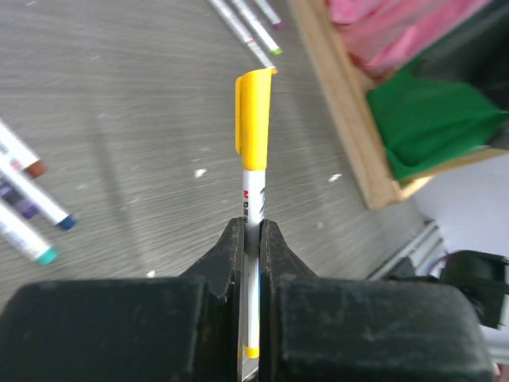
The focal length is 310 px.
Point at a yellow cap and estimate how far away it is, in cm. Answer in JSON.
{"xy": [253, 85], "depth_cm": 11.9}
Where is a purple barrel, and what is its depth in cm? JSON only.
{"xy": [21, 204], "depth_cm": 19.4}
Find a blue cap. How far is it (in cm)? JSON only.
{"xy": [50, 255], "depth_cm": 19.5}
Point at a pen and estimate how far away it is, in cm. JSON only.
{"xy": [21, 236], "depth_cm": 18.8}
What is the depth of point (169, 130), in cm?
29.0
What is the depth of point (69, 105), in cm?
23.5
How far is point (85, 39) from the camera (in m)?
0.257
